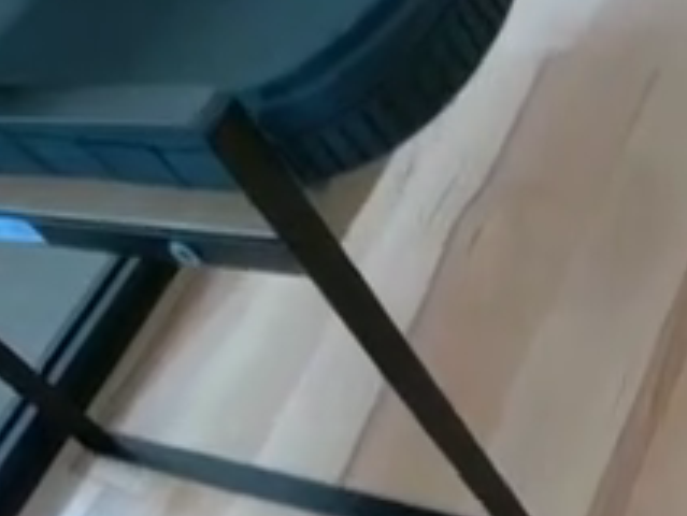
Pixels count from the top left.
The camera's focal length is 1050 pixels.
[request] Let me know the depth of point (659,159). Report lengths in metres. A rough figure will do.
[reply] 0.39 m
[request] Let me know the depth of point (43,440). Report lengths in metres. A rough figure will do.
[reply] 0.43 m
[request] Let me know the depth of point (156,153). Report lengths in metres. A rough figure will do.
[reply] 0.21 m
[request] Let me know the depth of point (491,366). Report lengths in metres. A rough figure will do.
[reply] 0.36 m
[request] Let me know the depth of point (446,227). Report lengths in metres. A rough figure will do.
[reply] 0.41 m
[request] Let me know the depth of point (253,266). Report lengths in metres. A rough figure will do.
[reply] 0.23 m
